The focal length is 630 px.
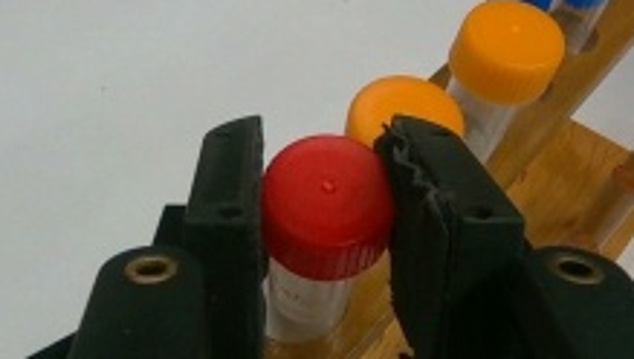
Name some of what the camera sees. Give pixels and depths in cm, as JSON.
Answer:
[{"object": "wooden rack", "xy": [580, 163], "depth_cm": 25.5}, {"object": "red-capped tube", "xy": [325, 215], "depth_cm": 8.4}]

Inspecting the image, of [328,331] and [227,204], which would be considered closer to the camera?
[227,204]

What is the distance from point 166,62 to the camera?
30.1 cm

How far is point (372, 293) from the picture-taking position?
135 millimetres

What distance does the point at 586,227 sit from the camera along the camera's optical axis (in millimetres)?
193

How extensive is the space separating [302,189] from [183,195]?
178mm

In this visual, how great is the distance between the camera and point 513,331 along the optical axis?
0.08 m

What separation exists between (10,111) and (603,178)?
0.831ft

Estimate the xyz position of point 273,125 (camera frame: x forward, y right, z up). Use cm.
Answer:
(27.9, -2.0, 2.4)

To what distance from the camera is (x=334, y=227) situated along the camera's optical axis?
0.08 meters

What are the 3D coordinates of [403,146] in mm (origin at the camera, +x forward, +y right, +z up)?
(88, 12, 5)

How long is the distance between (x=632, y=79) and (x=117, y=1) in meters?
0.26

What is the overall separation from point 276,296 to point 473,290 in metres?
0.04

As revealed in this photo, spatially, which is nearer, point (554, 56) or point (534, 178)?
point (554, 56)

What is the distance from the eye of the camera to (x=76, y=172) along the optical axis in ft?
0.84

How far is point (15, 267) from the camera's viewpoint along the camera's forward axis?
230 mm

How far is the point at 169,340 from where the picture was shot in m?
0.06

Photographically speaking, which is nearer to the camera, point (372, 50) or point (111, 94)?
point (111, 94)
